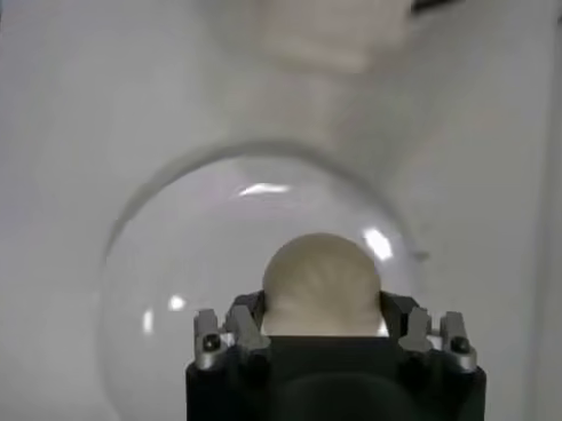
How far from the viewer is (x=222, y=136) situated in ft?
1.303

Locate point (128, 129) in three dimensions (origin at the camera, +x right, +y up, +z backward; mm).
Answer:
(-152, 81, -387)

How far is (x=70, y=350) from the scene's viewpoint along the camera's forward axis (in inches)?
14.85

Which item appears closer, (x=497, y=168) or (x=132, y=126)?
(x=132, y=126)

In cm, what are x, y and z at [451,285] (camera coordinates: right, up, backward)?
(20.2, -8.9, -43.1)

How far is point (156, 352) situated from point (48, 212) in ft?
0.571

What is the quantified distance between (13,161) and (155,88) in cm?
15.1

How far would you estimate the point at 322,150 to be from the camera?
41.1cm

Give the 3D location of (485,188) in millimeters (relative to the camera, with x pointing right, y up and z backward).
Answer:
(248, 27, -436)

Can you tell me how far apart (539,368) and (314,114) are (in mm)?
380

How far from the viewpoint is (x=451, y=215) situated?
1.413ft

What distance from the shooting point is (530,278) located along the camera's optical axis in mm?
433

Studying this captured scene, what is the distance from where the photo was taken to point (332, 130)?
41.2cm

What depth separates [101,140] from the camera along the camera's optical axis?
0.384 metres

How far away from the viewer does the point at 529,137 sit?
0.443m

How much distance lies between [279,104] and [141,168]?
15.8 centimetres

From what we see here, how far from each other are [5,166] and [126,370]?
230 mm

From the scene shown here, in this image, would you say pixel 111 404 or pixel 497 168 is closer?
pixel 111 404

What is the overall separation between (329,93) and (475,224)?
0.234 m

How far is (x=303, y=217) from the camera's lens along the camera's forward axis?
0.397 meters
